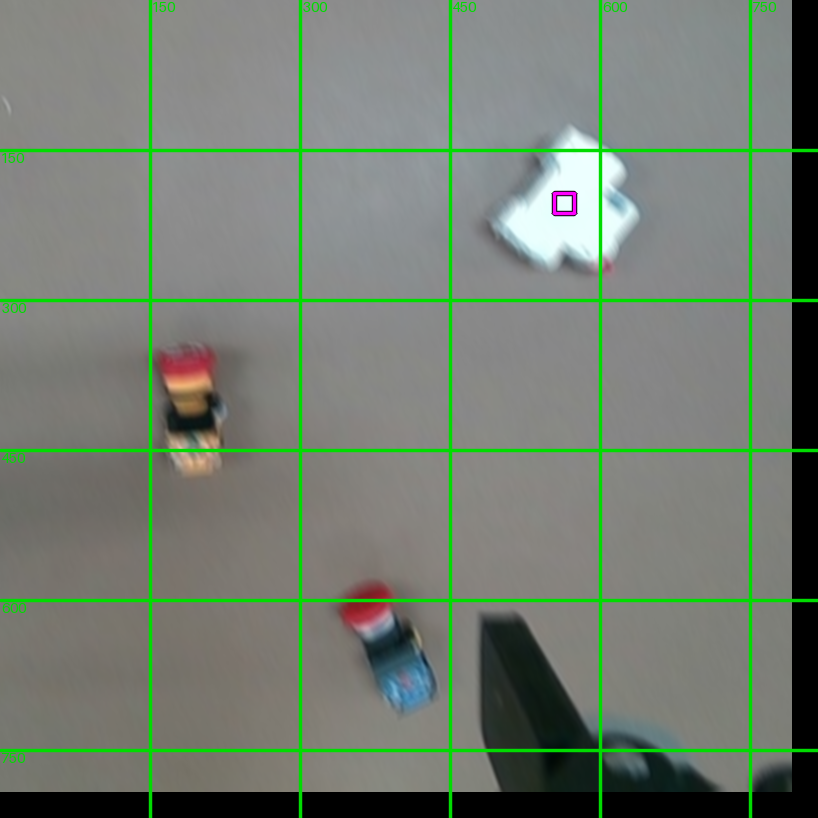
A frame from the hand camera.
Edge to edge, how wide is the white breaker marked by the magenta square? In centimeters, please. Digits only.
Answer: 6.9
